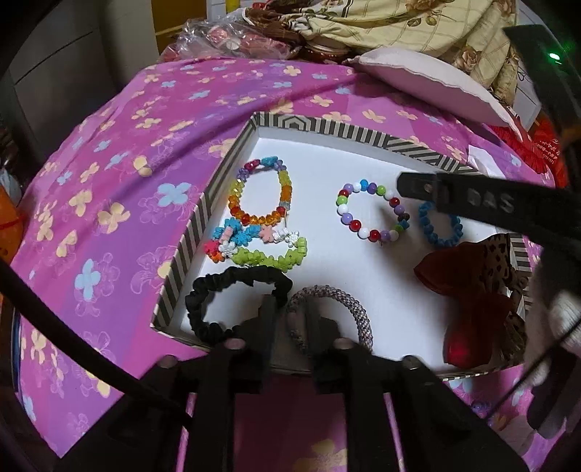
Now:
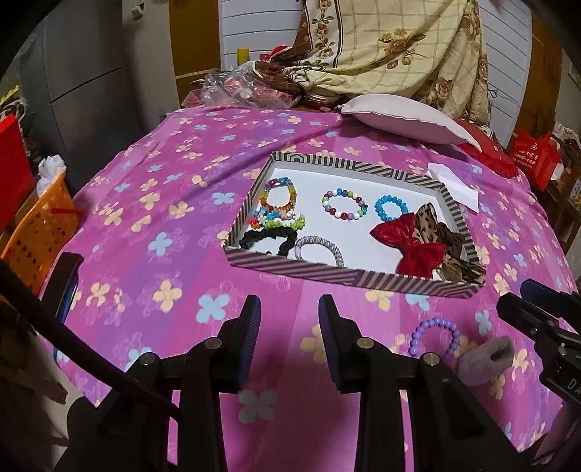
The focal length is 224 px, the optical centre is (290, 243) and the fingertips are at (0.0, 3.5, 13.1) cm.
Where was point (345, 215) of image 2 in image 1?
[376, 234]
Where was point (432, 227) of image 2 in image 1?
[502, 270]
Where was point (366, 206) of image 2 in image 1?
[407, 216]
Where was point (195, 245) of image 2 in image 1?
[126, 289]
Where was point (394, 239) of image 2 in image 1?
[450, 285]
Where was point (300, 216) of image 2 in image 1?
[298, 238]
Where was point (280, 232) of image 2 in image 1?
[260, 275]
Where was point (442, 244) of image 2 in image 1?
[506, 294]
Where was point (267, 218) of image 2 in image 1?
[237, 241]
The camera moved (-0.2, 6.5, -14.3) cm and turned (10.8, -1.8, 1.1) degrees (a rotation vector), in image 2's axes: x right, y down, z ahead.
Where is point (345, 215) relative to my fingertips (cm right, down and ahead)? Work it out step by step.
Match in image 1: (376, 234)
Lens distortion: small
Without the rotation = (376, 234) rotated by (-10.8, 1.8, -1.1) degrees = (385, 275)
Shift in y = 275 - 215 = 60 px
Pixels from centre = 275 - 243 = 32 px
Depth = (focal length × move down - pixels from centre × move ahead) / shift = (224 × 6.5 - 32 × (-14.3)) / 60 = (1456 - (-457.6)) / 60 = 1913.6 / 60 = 31.9 cm
Right of the camera ≈ 8.1 cm
Down from the camera ≈ -4.2 cm
From the fingertips = (right, down, depth) - fingertips = (8.1, -4.2, 31.9) - (0.0, 3.5, 13.1) = (8.1, -7.7, 18.8) cm
If I closed now, would that point be between the fingertips? no
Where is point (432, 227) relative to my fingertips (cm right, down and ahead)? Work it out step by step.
Match in image 1: (502, 270)
Lens distortion: too large to triangulate
Depth by eye ≈ 25.9 cm
Right of the camera ≈ 19.2 cm
Down from the camera ≈ -2.3 cm
From the fingertips = (right, down, depth) - fingertips = (19.2, -2.3, 25.9) - (0.0, 3.5, 13.1) = (19.2, -5.8, 12.8) cm
If I closed now, would that point be between the fingertips? no
